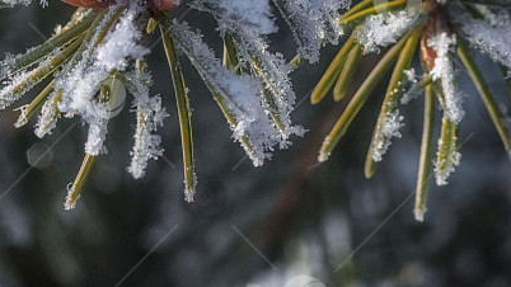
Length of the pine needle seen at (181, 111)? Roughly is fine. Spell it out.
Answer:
Two centimetres
